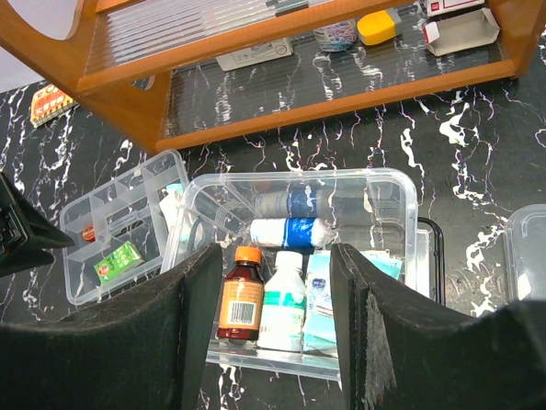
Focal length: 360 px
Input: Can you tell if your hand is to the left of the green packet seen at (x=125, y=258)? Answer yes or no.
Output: No.
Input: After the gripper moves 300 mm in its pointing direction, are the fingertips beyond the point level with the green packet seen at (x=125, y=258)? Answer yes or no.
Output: Yes.
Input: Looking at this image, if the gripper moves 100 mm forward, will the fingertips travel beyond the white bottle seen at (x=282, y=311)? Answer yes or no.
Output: Yes.
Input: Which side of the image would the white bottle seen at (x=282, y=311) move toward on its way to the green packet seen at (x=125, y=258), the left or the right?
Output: Left.
